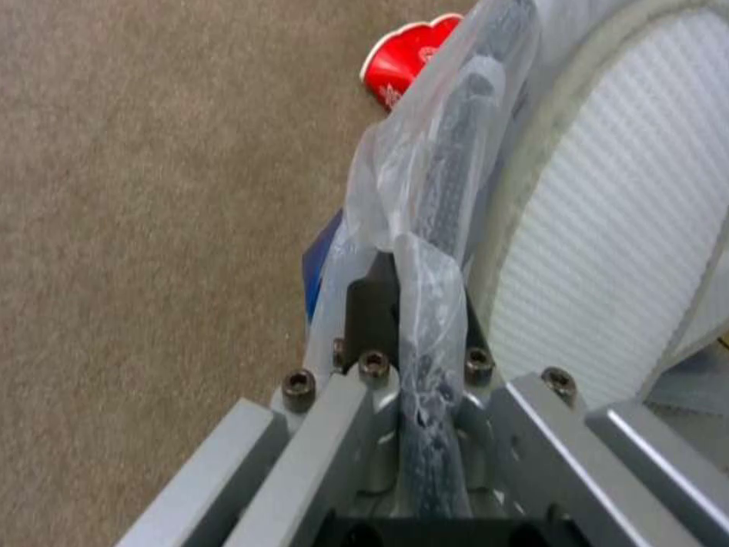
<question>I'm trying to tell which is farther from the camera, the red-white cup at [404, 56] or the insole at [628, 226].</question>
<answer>red-white cup</answer>
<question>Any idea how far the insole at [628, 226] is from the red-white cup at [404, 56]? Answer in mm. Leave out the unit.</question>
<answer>330</answer>
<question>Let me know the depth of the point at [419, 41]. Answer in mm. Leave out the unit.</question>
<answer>437</answer>
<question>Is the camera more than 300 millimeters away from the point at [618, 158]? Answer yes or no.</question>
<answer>No</answer>
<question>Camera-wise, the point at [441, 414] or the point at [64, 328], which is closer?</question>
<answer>point at [441, 414]</answer>
